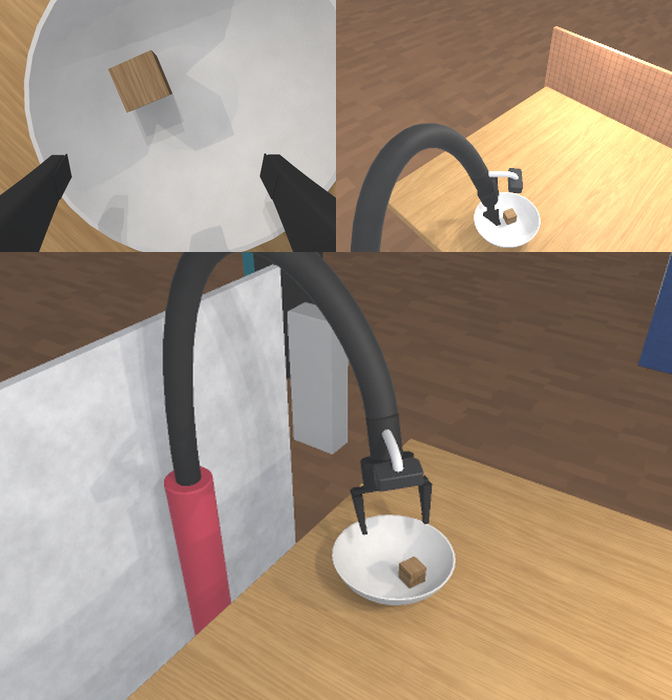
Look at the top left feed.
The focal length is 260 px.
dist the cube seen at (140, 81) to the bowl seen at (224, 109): 7 centimetres
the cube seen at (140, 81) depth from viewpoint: 16 centimetres
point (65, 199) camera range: 16 centimetres
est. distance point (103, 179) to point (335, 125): 15 centimetres
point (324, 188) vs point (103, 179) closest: Point (324, 188)
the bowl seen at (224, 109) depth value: 19 centimetres
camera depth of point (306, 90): 16 centimetres
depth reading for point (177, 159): 20 centimetres
